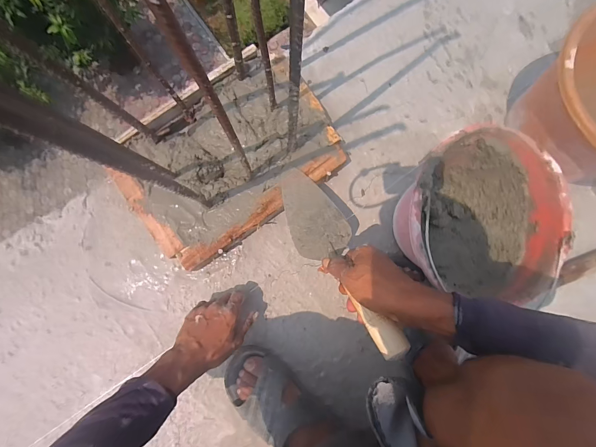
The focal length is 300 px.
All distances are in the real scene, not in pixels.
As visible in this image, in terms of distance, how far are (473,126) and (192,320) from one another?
495 millimetres

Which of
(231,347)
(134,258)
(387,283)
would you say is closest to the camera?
(387,283)

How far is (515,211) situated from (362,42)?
421 mm

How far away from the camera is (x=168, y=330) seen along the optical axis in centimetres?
54.1

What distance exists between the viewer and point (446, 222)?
51.9 cm

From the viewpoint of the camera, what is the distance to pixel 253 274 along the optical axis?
55.5 centimetres

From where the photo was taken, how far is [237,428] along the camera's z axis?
536 mm

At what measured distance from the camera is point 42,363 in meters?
0.543

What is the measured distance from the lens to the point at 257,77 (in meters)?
0.517

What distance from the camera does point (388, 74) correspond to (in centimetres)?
58.9

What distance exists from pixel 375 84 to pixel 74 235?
24.87 inches

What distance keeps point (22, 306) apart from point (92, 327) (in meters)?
0.136

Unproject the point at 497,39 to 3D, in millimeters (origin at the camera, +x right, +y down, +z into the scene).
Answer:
(409, -377, 619)

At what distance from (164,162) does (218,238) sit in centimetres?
15.7

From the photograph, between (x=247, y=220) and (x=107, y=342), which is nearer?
(x=247, y=220)

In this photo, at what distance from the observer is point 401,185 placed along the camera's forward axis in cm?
55.8

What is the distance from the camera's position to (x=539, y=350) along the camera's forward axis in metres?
0.259

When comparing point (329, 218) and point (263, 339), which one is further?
point (263, 339)

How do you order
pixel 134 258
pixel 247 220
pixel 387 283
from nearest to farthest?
pixel 387 283
pixel 247 220
pixel 134 258

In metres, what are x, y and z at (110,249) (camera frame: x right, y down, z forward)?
(-0.342, 0.048, 0.550)

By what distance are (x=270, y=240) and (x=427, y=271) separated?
27.3 centimetres

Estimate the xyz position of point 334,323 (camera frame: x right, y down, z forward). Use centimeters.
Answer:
(6.7, 18.7, 56.6)

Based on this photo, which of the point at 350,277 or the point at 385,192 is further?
the point at 385,192
